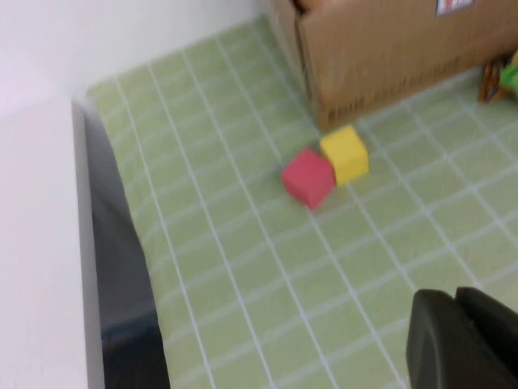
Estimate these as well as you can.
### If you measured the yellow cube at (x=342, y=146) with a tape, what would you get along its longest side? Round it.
Approx. 5 cm.

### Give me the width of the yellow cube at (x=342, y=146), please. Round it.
Approx. 4 cm.

